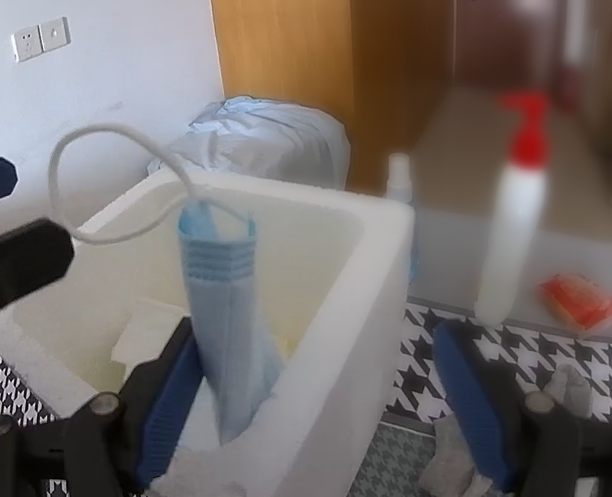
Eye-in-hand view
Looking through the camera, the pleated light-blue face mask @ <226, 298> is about 10.0 centimetres away.
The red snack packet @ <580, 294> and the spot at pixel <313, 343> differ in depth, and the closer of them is the spot at pixel <313, 343>.
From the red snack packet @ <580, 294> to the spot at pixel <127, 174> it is 130.5 centimetres.
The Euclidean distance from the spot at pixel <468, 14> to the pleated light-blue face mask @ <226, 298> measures 374.7 centimetres.
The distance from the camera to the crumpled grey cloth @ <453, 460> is 21.9 centimetres.
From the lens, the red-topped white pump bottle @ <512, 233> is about 26.5 centimetres away.
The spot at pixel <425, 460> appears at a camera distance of 24.0 centimetres.
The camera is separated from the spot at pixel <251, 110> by 143.3 centimetres.
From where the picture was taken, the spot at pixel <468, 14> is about 286.8 centimetres away.
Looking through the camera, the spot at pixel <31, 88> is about 83.2 centimetres away.
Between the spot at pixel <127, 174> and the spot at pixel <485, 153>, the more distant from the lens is the spot at pixel <485, 153>.
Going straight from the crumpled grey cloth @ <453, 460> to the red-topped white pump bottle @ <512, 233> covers 16.6 centimetres.
